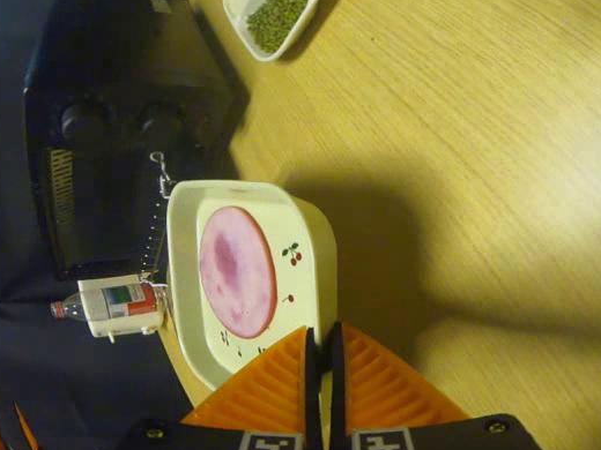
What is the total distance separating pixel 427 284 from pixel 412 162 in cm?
7.4

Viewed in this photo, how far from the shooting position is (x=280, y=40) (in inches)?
9.23

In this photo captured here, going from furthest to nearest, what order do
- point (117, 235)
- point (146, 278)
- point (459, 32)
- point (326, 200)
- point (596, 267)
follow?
point (146, 278) → point (117, 235) → point (326, 200) → point (459, 32) → point (596, 267)

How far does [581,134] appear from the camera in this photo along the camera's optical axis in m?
0.108

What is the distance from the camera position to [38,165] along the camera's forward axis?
255 mm

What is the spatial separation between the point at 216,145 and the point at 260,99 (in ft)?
0.329

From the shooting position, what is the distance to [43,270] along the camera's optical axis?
748 millimetres

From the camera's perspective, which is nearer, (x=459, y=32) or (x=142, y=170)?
(x=459, y=32)

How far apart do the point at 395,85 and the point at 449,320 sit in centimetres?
14.4

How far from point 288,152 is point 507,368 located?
0.219m

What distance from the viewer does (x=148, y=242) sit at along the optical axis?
0.453 metres

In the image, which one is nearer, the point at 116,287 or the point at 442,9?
the point at 442,9

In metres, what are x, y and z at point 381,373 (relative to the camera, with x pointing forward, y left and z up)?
(0.109, -0.025, -0.055)

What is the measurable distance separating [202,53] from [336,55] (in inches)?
6.28

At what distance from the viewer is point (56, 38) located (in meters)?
0.224

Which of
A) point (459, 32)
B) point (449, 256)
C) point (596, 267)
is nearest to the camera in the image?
point (596, 267)

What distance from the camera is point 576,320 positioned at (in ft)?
0.397

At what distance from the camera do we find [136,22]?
28.9 cm

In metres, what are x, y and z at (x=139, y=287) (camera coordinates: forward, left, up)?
(0.594, 0.278, -0.131)

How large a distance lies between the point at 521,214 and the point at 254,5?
268mm

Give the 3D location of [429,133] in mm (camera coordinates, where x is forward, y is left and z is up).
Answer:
(169, -63, 50)

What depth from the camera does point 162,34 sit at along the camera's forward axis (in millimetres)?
293

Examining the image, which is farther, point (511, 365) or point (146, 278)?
point (146, 278)
